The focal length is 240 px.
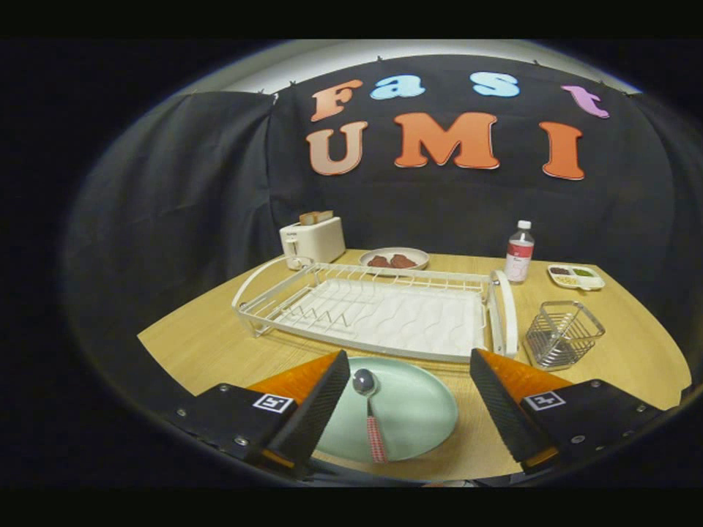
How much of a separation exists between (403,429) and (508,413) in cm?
17.8

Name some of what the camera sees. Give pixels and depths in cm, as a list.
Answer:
- red label (519, 252): 44.1 cm

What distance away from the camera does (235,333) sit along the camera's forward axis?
41.7cm

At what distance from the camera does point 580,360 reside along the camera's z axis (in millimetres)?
208

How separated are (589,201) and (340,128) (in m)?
0.924

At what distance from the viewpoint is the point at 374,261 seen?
2.254 ft

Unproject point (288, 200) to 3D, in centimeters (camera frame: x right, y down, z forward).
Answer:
(-28.6, -31.3, 100.7)

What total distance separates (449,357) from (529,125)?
77.8 cm

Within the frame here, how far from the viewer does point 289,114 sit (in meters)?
0.854

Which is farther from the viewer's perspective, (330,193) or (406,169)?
(330,193)

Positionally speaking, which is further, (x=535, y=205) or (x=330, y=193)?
(x=330, y=193)

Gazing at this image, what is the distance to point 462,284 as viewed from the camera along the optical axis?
1.706ft

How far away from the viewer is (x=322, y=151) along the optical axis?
2.796 feet

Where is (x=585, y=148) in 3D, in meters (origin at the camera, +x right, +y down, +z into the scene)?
(0.686, -0.442, 0.381)

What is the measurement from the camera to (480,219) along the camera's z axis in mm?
672

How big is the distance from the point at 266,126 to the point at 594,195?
135.4 centimetres

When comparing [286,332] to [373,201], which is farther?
[373,201]

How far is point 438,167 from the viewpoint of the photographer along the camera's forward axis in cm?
67.4
